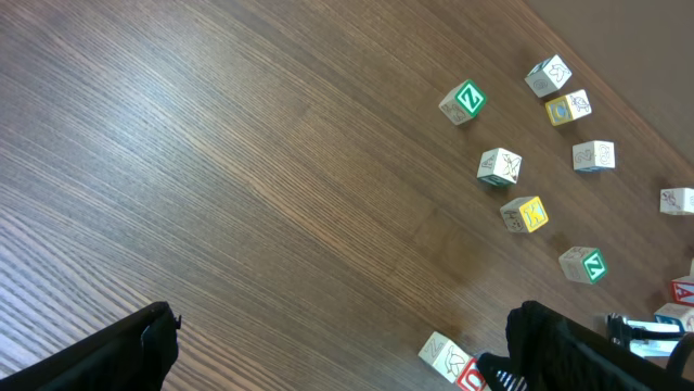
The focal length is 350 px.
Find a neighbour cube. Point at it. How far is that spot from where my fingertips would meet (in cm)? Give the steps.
Where the fingertips would meet: pixel (343, 321), depth ≈ 9.5 cm
Neighbour cube: pixel (548, 76), depth ≈ 39.2 cm
Ahead = object depth - fingertip depth = 39.2 - 9.5 = 29.7 cm
Right of the fingertips ≈ 22.7 cm
Down from the fingertips ≈ -16.9 cm
Straight-line distance = sqrt(ahead^2 + right^2 + down^2) = sqrt(29.7^2 + 22.7^2 + (-16.9)^2) = 41.0 cm
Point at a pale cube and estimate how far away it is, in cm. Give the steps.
Location: (500, 164)
Edges: (480, 162), (519, 172)
Apparent span = sqrt((519 - 480)^2 + (172 - 162)^2) = 40 px
True span ≈ 4.0 cm
Distance = focal length * true span / apparent span = 350 * 4.0 / 40 = 35.0 cm
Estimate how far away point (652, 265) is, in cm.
45.0
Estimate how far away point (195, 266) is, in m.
0.30
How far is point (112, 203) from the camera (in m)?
0.29
